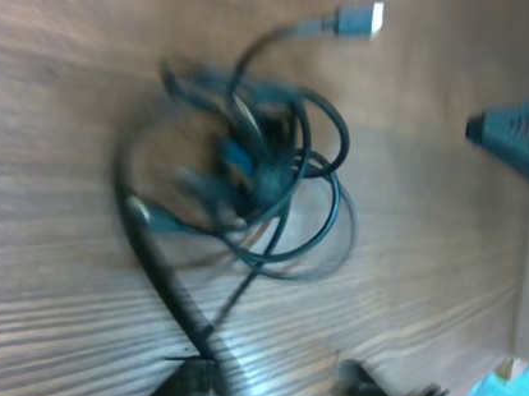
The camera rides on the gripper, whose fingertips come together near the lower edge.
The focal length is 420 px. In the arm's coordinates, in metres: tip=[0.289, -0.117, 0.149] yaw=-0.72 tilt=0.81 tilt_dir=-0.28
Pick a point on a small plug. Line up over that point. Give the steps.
Small plug: at (355, 26)
Spot straight below the gripper: (57, 261)
Error right in the image ≈ 0.242 m
Error up in the image ≈ 0.171 m
Image right, in the arm's axes = (cos(yaw), sin(yaw)) = (cos(-0.72), sin(-0.72)) = (0.752, -0.659)
Image up, in the arm's axes = (-sin(yaw), cos(yaw)) = (0.659, 0.752)
Move = error right × image right + error up × image up = 0.242 × (0.752, -0.659) + 0.171 × (0.659, 0.752) = (0.295, -0.031) m
Target = tip + move = (0.289, -0.117) + (0.295, -0.031) = (0.584, -0.148) m
Distance to move = √(0.295² + (-0.031)²) = 0.297 m
Lined up before the move (within 0.02 m)? 0.297 ≥ 0.02, so no
